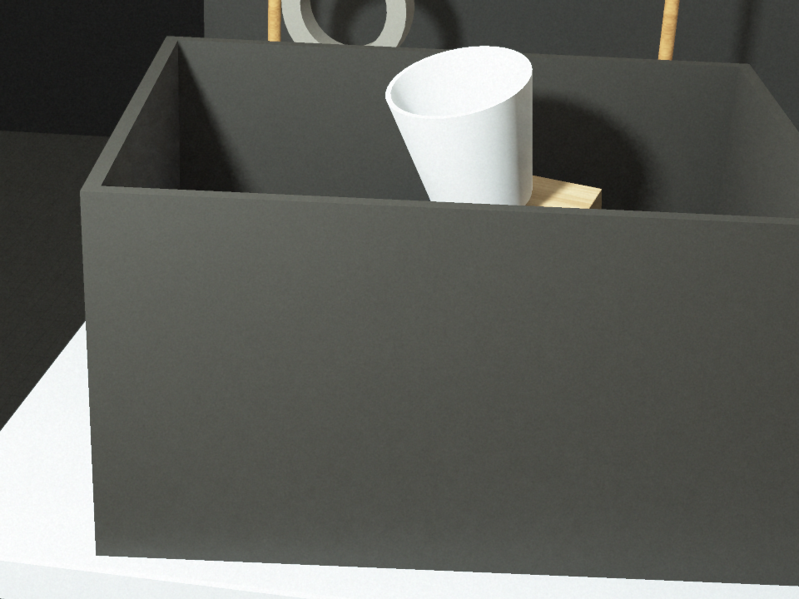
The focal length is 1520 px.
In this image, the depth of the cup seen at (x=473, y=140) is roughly 89.2 centimeters.
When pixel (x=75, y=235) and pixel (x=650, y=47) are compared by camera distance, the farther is pixel (x=75, y=235).
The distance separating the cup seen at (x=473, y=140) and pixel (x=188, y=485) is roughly 25.8 centimeters.
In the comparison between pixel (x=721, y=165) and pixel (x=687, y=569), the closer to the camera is pixel (x=687, y=569).
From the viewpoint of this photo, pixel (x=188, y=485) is 84.1 centimeters away.
